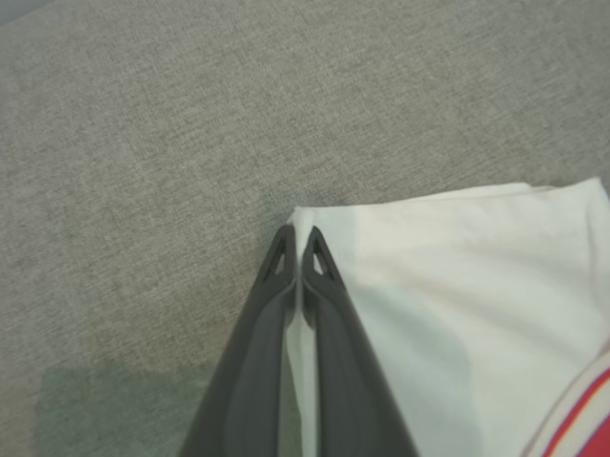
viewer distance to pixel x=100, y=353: 0.103 m
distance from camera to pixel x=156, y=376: 0.104 m
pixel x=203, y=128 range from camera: 0.119 m
